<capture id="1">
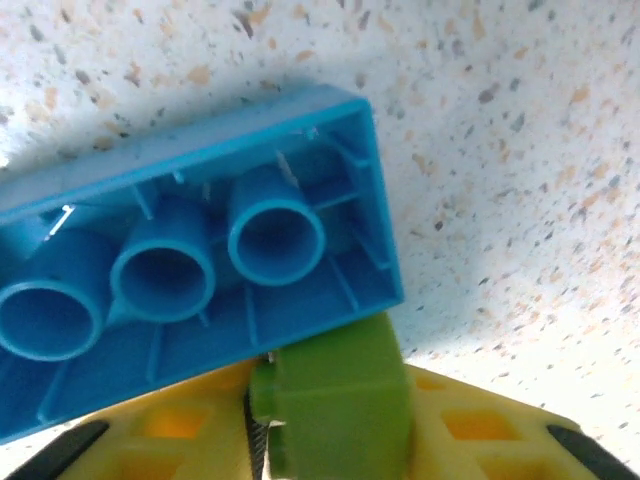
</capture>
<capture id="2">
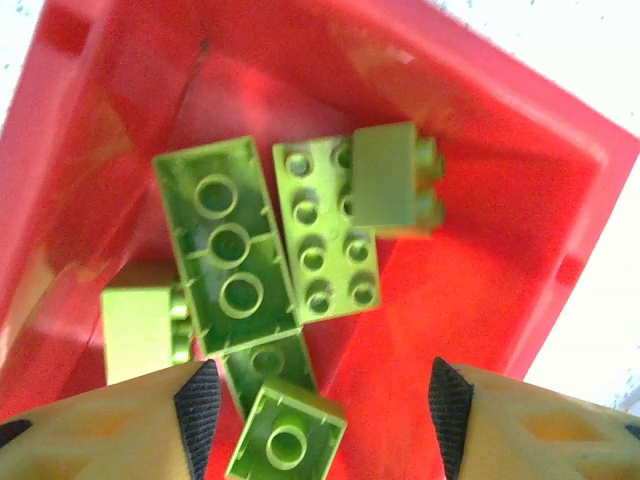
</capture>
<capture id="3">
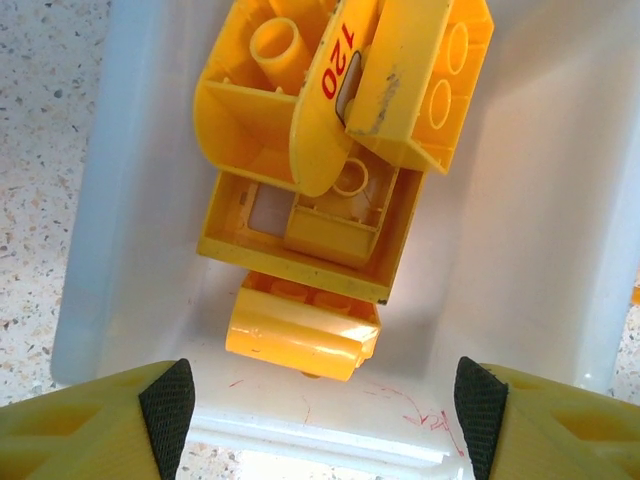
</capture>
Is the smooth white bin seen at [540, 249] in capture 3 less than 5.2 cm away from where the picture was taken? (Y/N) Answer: N
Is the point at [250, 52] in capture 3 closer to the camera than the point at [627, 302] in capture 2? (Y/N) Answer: Y
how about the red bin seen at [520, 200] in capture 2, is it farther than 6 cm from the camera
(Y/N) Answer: Y
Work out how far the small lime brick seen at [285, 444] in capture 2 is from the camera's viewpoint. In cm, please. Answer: 13.3 cm
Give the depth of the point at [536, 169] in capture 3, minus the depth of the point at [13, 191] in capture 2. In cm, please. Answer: 4.5 cm
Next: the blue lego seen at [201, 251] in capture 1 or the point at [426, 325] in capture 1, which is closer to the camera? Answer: the blue lego seen at [201, 251] in capture 1
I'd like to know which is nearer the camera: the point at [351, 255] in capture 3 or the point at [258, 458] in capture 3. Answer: the point at [351, 255] in capture 3
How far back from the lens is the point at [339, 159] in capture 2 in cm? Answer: 13.2 cm
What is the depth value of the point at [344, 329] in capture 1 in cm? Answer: 6.4 cm
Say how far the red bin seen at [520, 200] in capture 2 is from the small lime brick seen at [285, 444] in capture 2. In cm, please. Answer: 10.9 cm
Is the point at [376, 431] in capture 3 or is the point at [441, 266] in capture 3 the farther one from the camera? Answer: the point at [441, 266] in capture 3
